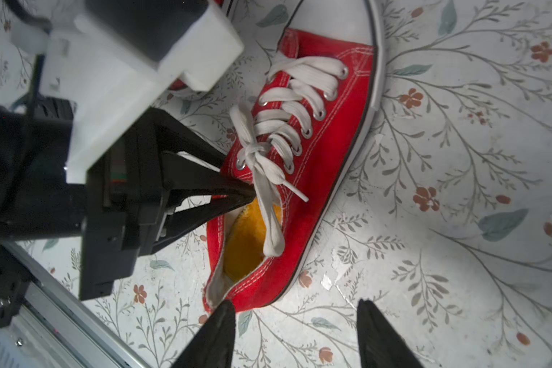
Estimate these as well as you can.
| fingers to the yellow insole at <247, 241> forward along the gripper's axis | 0.086 m |
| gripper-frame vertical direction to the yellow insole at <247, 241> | down |
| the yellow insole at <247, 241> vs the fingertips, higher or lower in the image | higher |
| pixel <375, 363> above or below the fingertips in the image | below |
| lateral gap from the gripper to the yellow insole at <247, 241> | left: 0.041 m |
